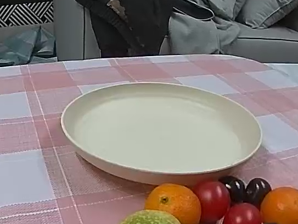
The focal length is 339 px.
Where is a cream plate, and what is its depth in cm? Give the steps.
Pixel: (251, 138)
Opposite edges: (64, 133), (261, 133)
Size in the image = 261 - 64 = 197 px
True size ~ 19.5 cm
Depth = focal length * true size / size in the image = 339 * 19.5 / 197 = 33.6 cm
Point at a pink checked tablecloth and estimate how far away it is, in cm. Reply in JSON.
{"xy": [9, 166], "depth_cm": 30.4}
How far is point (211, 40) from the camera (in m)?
1.203
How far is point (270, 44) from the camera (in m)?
1.315
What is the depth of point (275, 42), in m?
1.319
